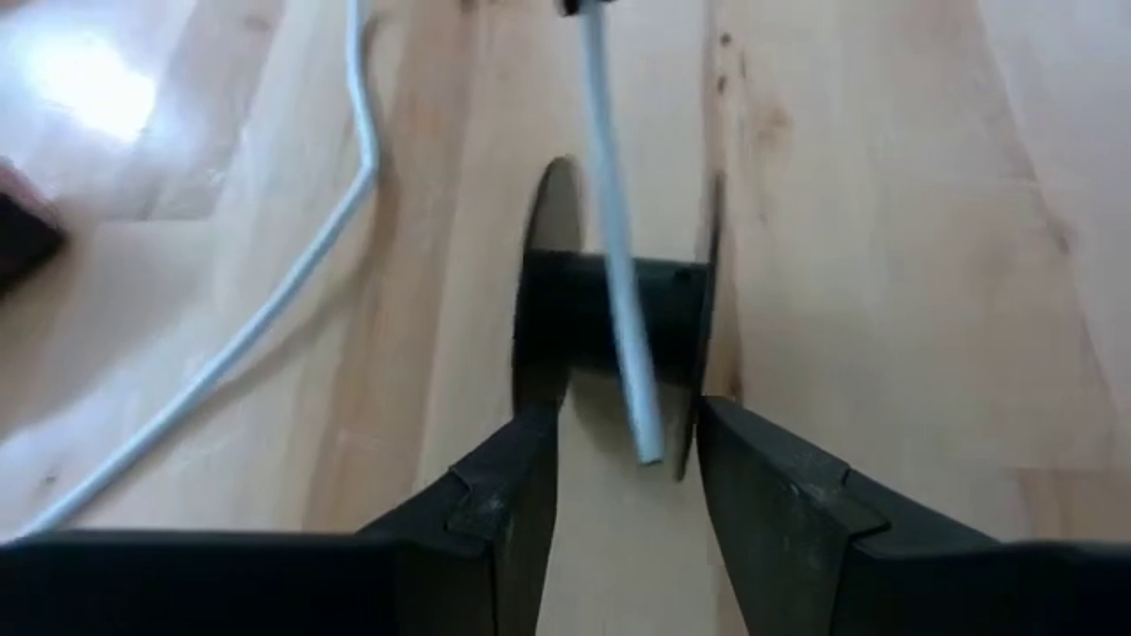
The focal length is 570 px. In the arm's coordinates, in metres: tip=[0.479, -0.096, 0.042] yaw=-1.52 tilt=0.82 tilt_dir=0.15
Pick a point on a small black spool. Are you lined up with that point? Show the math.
Small black spool: at (562, 311)
Spot straight below the gripper: (626, 470)
Gap right in the image ≈ -0.013 m
Gap up in the image ≈ 0.030 m
Image right, in the arm's axes = (cos(yaw), sin(yaw)) = (cos(-1.52), sin(-1.52)) = (0.051, -0.999)
Image up, in the arm's axes = (-sin(yaw), cos(yaw)) = (0.999, 0.051)
Move = gap right × image right + gap up × image up = -0.013 × (0.051, -0.999) + 0.030 × (0.999, 0.051) = (0.029, 0.015) m
New position = tip + move = (0.479, -0.096) + (0.029, 0.015) = (0.508, -0.081) m
Distance to move = √(0.029² + 0.015²) = 0.033 m
Lined up (within 0.02 m)? 0.033 ≥ 0.02, so no
